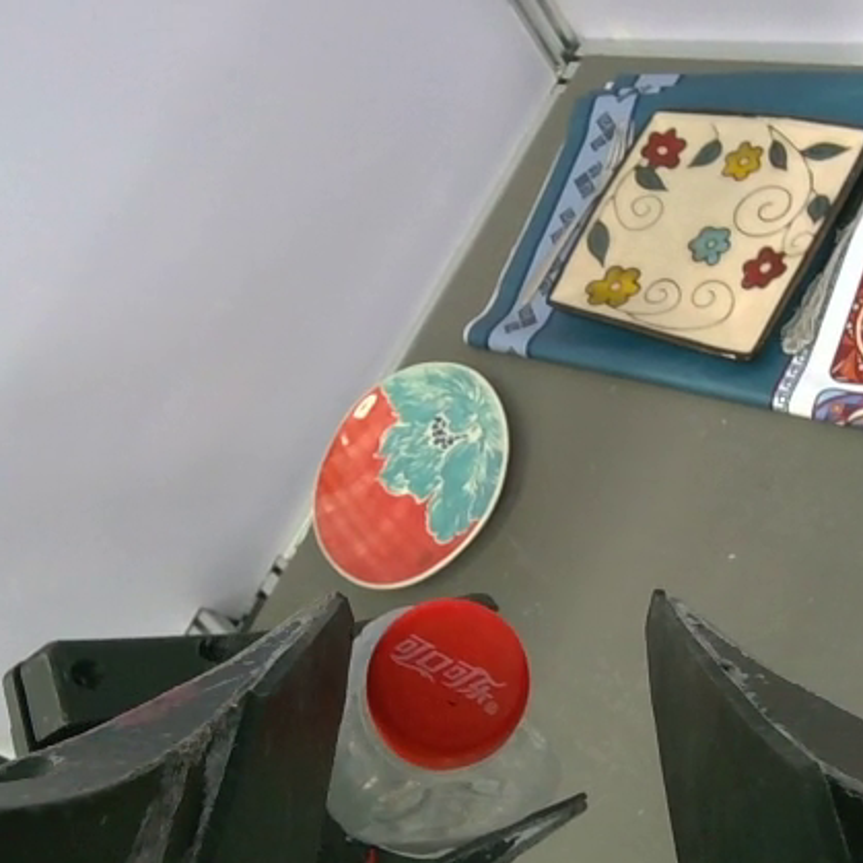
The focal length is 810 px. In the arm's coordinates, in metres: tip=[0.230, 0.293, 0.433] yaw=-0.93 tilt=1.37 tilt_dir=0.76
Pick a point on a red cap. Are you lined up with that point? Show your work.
Red cap: at (447, 668)
Spot straight below the gripper: (499, 611)
Offset right in the picture ≈ -0.009 m
Offset up in the picture ≈ -0.010 m
Picture right, in the arm's axes = (cos(yaw), sin(yaw)) = (cos(-0.93), sin(-0.93)) = (0.598, -0.802)
Picture up, in the arm's axes = (-sin(yaw), cos(yaw)) = (0.802, 0.598)
Move = offset right × picture right + offset up × picture up = -0.009 × (0.598, -0.802) + (-0.010) × (0.802, 0.598) = (-0.013, 0.001) m
New position = tip + move = (0.230, 0.293) + (-0.013, 0.001) = (0.217, 0.294) m
Distance to move = √((-0.013)² + 0.001²) = 0.013 m
Lined up (within 0.02 m)? 0.013 < 0.02, so yes
